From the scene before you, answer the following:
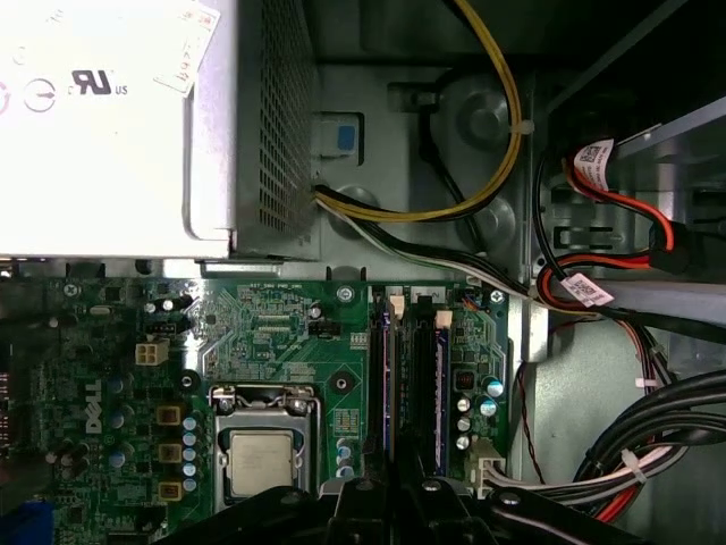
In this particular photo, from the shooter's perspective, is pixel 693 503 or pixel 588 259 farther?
pixel 693 503

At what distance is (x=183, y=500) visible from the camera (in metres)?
0.218

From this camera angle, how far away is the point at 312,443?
21.4 centimetres

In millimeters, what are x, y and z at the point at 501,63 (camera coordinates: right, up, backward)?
(48, 75, -155)

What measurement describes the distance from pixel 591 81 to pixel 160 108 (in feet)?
0.552

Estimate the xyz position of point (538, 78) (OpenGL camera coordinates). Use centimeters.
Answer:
(8.6, 9.7, -21.8)

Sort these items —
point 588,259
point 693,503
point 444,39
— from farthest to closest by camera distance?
point 693,503
point 444,39
point 588,259

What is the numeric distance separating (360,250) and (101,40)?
0.160m

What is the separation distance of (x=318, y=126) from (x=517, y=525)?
0.177 metres

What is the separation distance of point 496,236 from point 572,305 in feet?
0.163

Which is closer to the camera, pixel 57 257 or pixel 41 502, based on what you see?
pixel 57 257

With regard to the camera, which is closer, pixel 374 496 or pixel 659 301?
pixel 374 496

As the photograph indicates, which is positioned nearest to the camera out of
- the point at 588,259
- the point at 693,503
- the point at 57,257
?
the point at 57,257

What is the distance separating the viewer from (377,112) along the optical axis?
225 millimetres

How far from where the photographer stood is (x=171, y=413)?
213mm

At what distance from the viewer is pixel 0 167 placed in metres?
0.074

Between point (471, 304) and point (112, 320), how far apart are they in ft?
0.570

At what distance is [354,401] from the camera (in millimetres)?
217

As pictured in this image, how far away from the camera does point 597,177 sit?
0.519 feet

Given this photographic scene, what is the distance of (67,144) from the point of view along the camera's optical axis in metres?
0.074

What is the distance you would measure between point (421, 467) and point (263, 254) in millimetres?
73

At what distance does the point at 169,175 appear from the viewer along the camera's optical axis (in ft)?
0.242

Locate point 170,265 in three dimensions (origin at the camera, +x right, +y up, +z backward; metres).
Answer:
(-0.095, 0.006, -0.222)
